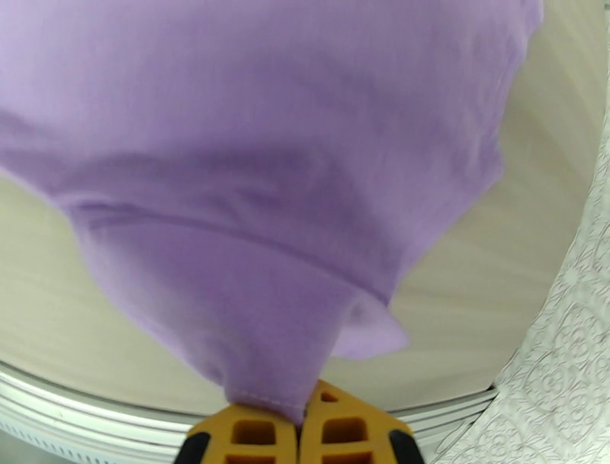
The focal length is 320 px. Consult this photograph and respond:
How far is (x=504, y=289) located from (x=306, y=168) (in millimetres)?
237

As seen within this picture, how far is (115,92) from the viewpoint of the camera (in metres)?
0.12

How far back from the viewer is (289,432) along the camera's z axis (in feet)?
0.20

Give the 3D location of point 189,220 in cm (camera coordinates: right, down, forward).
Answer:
(-5.3, -0.7, 14.3)

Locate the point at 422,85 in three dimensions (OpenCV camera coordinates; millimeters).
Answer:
(67, -85, 157)

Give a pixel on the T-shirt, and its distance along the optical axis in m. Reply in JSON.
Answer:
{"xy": [267, 191], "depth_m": 0.151}

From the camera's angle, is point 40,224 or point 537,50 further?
point 537,50

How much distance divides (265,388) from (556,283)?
1.518 feet

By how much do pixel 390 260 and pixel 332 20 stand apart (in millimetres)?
142

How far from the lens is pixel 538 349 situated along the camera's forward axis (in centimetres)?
34.9

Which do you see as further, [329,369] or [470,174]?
[329,369]

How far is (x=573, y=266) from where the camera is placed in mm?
321

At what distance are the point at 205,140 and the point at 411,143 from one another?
0.11m

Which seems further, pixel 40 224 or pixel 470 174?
pixel 470 174

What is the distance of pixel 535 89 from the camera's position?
18.3cm

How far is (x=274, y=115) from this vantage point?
0.14 meters

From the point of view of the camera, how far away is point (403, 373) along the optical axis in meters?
0.26

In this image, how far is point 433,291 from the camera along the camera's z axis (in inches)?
8.87
